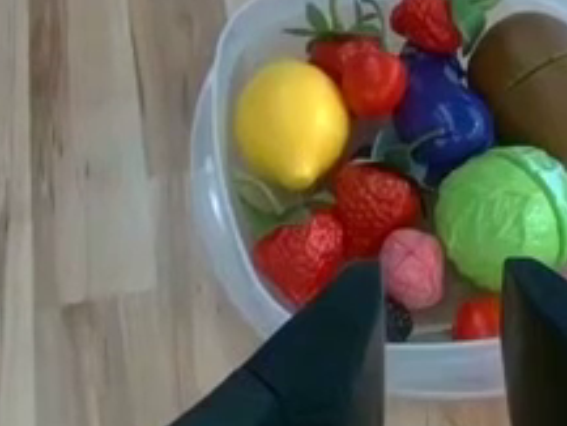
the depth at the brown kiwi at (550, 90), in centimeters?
30.0 cm.
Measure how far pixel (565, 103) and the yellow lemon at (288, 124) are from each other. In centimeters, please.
10.1 cm.
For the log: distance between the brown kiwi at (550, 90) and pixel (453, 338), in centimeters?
9.6 cm.
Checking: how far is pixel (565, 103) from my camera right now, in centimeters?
29.8 cm.
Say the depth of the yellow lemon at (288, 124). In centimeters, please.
30.4 cm.
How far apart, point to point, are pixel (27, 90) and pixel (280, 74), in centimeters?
11.8 cm.
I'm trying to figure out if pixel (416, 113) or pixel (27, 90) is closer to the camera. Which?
Pixel (416, 113).
